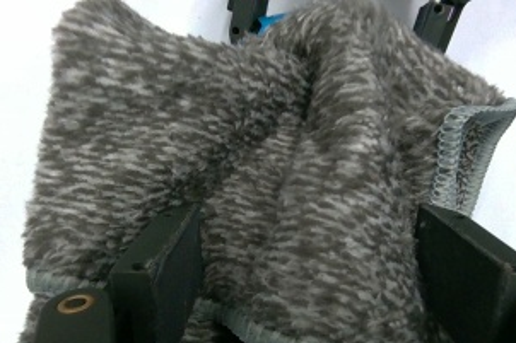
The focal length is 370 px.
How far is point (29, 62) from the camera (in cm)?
17.5
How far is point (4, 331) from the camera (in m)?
0.136
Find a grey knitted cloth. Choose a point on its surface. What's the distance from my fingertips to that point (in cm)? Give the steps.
Where the fingertips would meet: at (306, 229), depth ≈ 11.4 cm
Grey knitted cloth: at (318, 127), depth ≈ 9.2 cm
Ahead = object depth - fingertip depth = 9.2 - 11.4 = -2.2 cm
Right of the fingertips ≈ 0.1 cm
Down from the fingertips ≈ -2.7 cm
Total distance = sqrt(ahead^2 + right^2 + down^2) = sqrt((-2.2)^2 + 0.1^2 + (-2.7)^2) = 3.5 cm
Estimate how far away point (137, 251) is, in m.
0.073
